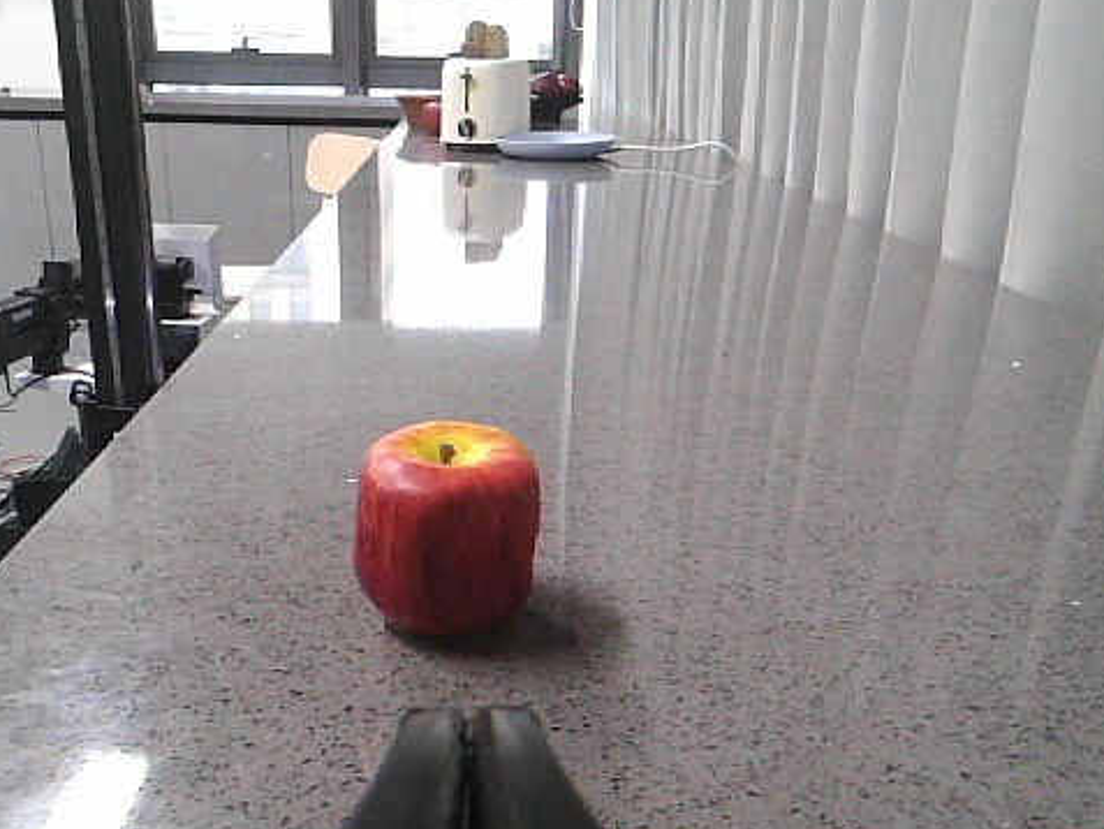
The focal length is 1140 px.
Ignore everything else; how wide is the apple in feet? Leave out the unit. 0.2
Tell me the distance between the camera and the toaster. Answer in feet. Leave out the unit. 7.3
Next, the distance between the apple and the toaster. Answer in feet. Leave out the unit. 6.7
